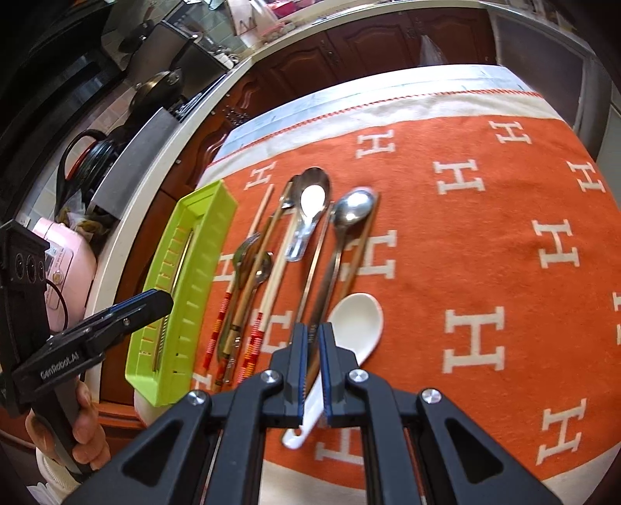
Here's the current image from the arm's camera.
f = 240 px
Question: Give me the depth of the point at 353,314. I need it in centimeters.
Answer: 17.2 centimeters from the camera.

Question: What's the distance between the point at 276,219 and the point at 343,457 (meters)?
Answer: About 0.240 meters, straight-line.

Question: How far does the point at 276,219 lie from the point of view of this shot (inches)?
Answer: I'd estimate 10.2 inches.

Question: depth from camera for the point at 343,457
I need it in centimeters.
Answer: Roughly 13.3 centimeters.

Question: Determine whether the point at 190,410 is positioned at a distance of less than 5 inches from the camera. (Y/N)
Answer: Y

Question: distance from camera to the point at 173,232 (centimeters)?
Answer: It's roughly 33.4 centimeters from the lens.

